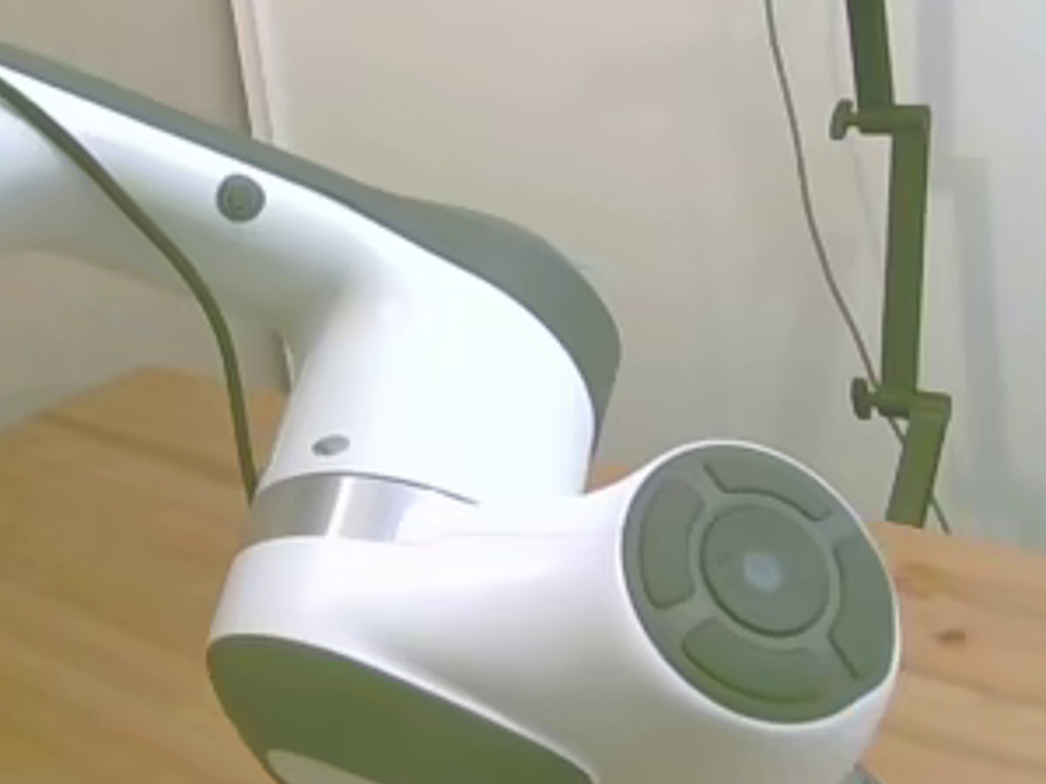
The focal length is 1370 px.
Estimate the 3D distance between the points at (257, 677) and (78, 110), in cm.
16.1
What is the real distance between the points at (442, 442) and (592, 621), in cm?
7.1
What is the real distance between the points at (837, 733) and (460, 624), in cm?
9.1
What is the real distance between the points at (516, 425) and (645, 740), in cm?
9.2
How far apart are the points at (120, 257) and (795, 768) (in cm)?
23.1
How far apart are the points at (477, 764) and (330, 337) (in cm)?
13.1
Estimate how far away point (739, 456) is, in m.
0.343
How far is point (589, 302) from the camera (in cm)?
42.6
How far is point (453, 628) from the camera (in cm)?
34.1
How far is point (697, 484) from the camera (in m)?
0.336
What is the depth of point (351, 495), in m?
0.370
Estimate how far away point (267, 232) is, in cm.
40.6
